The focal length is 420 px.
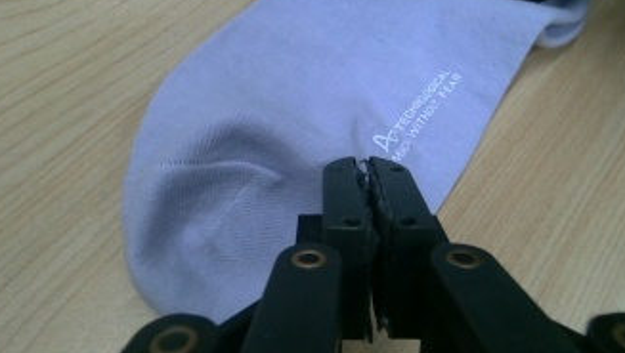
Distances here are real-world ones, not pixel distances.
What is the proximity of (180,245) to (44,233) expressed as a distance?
0.142ft

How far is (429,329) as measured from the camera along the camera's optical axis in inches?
2.84

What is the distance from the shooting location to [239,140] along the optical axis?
94 mm

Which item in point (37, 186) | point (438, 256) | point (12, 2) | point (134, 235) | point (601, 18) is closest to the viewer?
point (438, 256)

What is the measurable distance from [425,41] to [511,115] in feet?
0.126

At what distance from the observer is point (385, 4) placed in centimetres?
14.5

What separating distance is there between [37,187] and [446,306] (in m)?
0.105

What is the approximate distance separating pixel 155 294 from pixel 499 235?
3.68 inches

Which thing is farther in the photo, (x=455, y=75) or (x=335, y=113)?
(x=455, y=75)

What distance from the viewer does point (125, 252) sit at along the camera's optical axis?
0.105 metres

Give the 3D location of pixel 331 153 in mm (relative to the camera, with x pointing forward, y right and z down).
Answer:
(100, 5, -6)

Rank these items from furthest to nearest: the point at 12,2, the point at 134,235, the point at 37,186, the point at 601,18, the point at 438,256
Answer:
the point at 601,18 → the point at 12,2 → the point at 37,186 → the point at 134,235 → the point at 438,256

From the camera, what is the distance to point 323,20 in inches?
5.59

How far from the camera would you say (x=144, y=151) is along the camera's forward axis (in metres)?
0.107

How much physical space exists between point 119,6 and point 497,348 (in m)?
0.143

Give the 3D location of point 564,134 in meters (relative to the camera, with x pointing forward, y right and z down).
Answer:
(0.137, 0.085, -0.014)

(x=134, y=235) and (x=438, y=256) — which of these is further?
(x=134, y=235)

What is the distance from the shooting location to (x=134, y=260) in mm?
93

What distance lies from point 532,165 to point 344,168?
0.072 m

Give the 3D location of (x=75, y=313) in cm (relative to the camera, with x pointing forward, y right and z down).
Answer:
(9.9, -5.6, 3.3)

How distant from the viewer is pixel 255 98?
0.335ft

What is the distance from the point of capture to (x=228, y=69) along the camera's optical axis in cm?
11.7

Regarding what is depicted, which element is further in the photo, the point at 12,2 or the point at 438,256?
the point at 12,2
